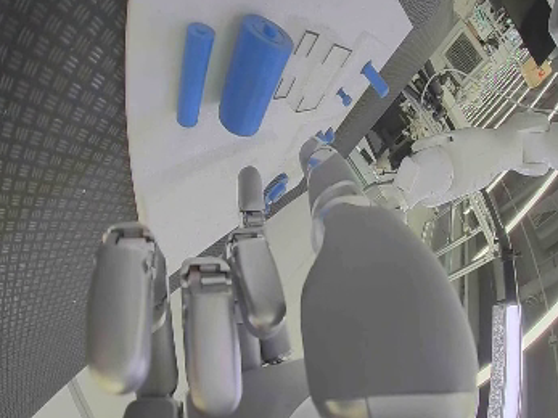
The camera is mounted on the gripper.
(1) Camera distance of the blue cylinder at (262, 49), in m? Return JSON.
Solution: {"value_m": 0.098}
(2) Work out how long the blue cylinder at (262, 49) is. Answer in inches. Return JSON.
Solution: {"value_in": 2.4}
